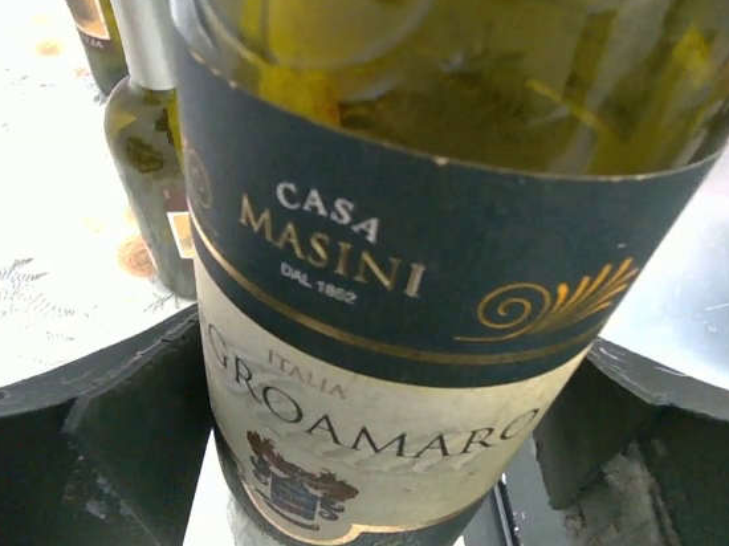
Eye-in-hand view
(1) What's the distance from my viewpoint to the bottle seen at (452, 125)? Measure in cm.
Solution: approx. 5.2 centimeters
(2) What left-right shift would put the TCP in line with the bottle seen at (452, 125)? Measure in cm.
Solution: right: 1.0 centimeters
